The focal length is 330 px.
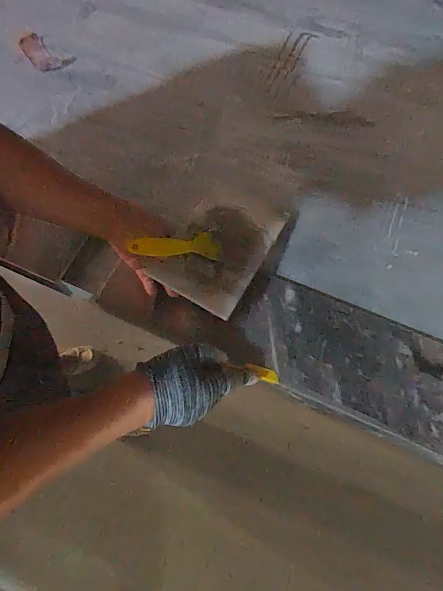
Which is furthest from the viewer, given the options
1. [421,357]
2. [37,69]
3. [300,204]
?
[37,69]

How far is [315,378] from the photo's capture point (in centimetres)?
43.8

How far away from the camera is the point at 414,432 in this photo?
1.379 feet

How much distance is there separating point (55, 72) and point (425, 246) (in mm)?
722

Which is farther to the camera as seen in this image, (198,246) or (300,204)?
(300,204)

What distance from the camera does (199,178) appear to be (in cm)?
54.8

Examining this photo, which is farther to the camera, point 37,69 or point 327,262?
point 37,69

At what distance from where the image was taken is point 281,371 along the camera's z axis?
43.7 cm

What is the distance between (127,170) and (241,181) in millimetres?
194

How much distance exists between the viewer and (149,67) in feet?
2.009

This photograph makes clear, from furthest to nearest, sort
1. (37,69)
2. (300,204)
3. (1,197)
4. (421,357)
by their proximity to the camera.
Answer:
1. (37,69)
2. (300,204)
3. (421,357)
4. (1,197)

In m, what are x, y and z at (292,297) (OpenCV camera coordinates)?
(0.099, 0.002, 0.471)

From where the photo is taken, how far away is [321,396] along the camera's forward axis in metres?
0.430

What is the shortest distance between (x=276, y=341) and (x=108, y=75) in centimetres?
58.6

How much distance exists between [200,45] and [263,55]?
0.424 feet

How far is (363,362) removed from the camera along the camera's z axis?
447 millimetres

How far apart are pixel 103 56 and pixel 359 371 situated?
729 mm

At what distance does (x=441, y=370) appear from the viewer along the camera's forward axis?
448mm

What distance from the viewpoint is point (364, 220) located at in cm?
53.3

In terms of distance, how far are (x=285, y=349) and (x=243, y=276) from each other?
11.3cm

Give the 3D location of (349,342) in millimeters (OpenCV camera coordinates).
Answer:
(169, 62, 456)

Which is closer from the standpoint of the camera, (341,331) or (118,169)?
(341,331)

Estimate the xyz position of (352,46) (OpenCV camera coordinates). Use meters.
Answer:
(0.267, -0.509, 0.668)
